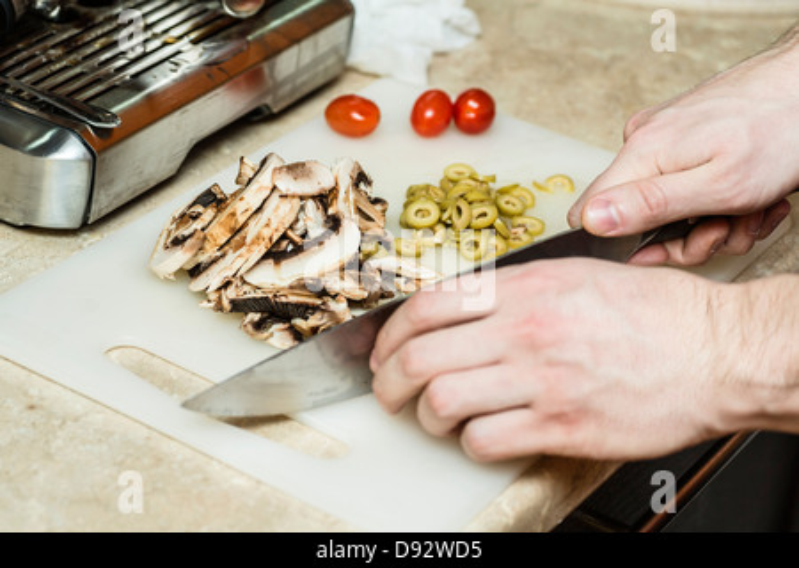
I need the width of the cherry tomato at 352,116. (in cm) Measured across, the cherry tomato at 352,116 comes to 2.2 centimeters.
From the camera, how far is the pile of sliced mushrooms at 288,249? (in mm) The z-distance from the camera to the pile of sliced mushrooms at 288,249 is 784 millimeters.
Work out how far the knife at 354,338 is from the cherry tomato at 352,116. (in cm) The segment joining the knife at 354,338 and the cherry tomato at 352,116 has a length of 21.9 centimeters.
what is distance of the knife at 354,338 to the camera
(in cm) Along the camera's viewing axis, the knife at 354,338 is 72.7 centimeters out.
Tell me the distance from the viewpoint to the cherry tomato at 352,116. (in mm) Measured from the camera, the cherry tomato at 352,116 is 915 millimeters away.
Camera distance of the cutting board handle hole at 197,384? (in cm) The estimated depth of the cutting board handle hole at 197,384 from the camera is 75.9 centimeters.
